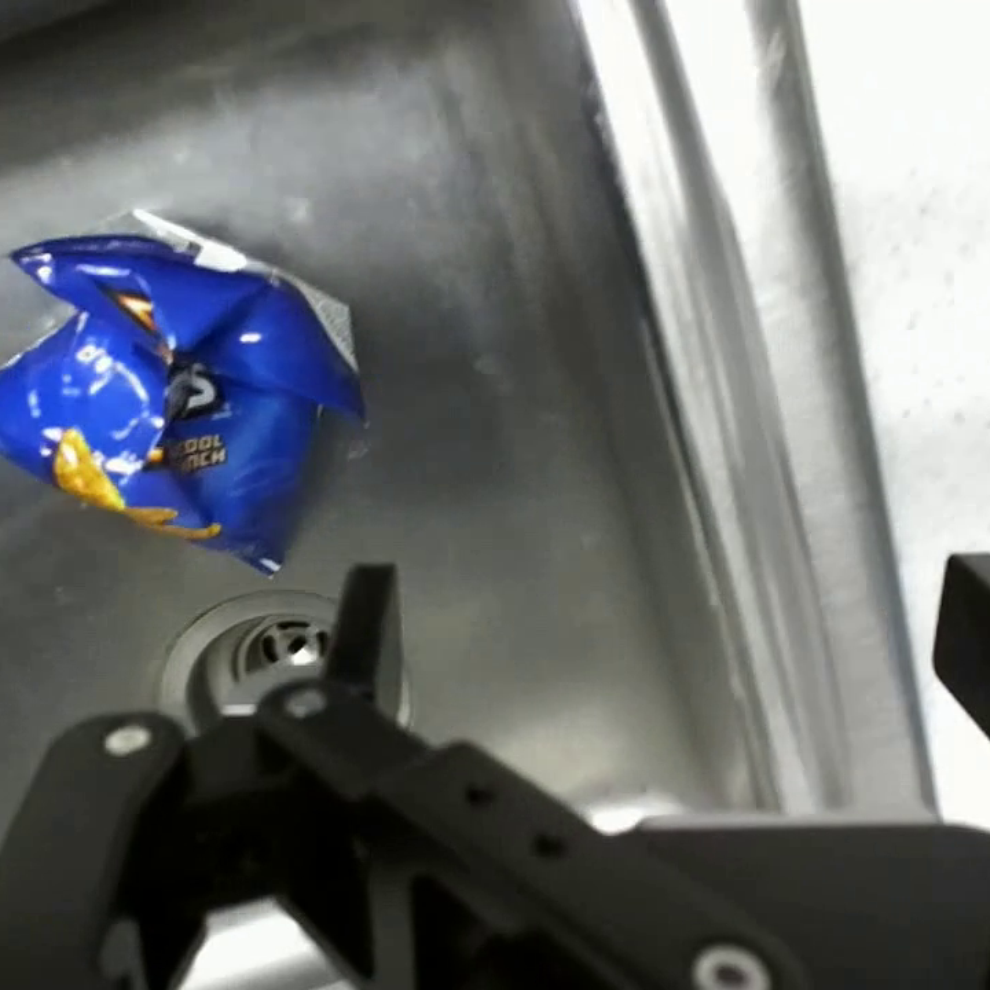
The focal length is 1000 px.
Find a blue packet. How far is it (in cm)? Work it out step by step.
Pixel: (156, 407)
Edges: (113, 510), (226, 246)
Apparent size = sqrt((226 - 113)^2 + (510 - 246)^2) = 287 px
True size: about 9.5 cm
Distance = focal length * true size / apparent size = 1000 * 9.5 / 287 = 33.1 cm
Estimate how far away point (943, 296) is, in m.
0.27
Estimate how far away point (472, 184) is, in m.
0.37
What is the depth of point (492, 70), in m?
0.35
